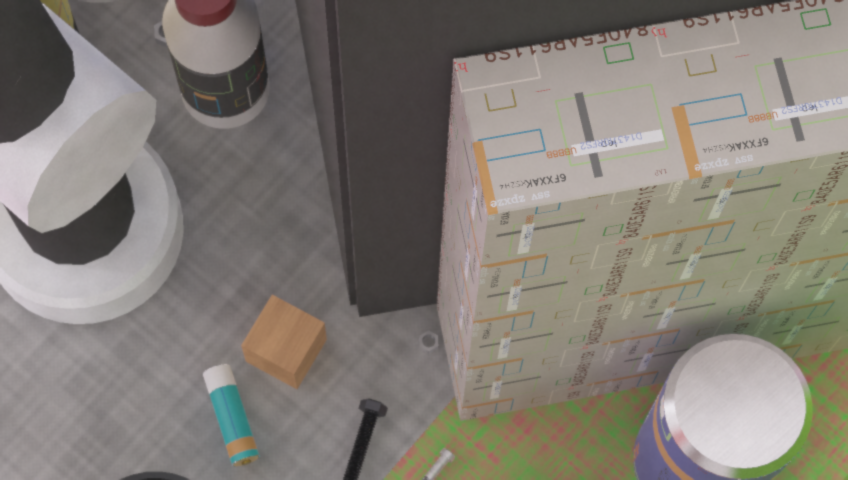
The spot at (238, 405) lies at roughly 0.926m from the camera.
The block @ (284, 341) and the spot at (238, 405) are 0.041m apart.
The battery @ (231, 415) is at a depth of 0.922m.
The picture puts the can @ (726, 414) at a depth of 0.816m.
Seen from the camera, of the spot at (598, 53) and the block @ (284, 341) the further one is the block @ (284, 341).
Measured from the camera, the spot at (579, 468) is 0.931m away.
Between the spot at (717, 420) and the nut @ (431, 335), the nearer to the camera turns out to be the spot at (717, 420).
The camera is separated from the spot at (771, 405) by 0.817m.
